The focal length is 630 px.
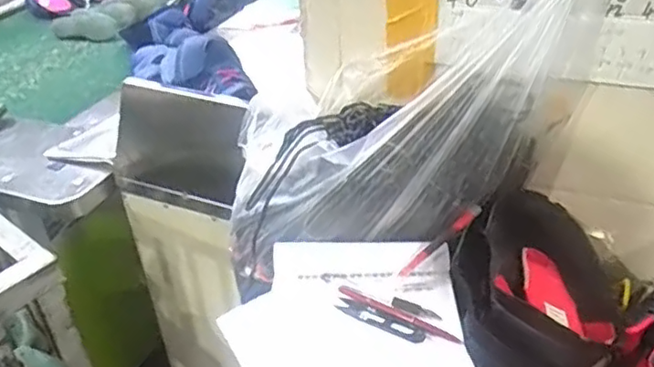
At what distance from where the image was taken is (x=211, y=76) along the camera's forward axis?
3.293 ft

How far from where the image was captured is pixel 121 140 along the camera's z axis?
3.658 ft

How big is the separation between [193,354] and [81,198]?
0.453m

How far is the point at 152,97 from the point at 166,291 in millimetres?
417

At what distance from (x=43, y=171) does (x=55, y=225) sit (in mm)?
112

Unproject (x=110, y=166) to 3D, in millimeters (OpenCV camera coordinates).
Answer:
(-396, -31, 1152)

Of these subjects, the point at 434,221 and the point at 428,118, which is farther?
the point at 434,221

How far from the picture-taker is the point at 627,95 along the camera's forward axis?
63.5 cm

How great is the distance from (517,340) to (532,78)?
26.0 cm

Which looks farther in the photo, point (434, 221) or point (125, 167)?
point (125, 167)

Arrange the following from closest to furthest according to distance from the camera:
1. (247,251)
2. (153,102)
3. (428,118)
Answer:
1. (428,118)
2. (247,251)
3. (153,102)

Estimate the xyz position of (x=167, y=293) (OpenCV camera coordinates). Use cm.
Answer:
(-32.5, 22.5, 128.2)

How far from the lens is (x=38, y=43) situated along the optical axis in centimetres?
171.9

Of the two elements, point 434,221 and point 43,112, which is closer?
point 434,221

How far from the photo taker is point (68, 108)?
159.9 cm

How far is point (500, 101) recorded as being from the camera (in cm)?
60.7

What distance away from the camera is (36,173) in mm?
1209

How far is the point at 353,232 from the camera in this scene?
2.310ft

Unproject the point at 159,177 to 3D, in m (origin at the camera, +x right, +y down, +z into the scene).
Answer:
(-0.351, -0.012, 1.317)

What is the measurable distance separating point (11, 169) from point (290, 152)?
0.796 metres

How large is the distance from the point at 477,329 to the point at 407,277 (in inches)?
3.65

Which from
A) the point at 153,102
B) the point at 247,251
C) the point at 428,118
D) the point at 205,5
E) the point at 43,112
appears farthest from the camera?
the point at 205,5

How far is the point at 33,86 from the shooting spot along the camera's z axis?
1589 mm
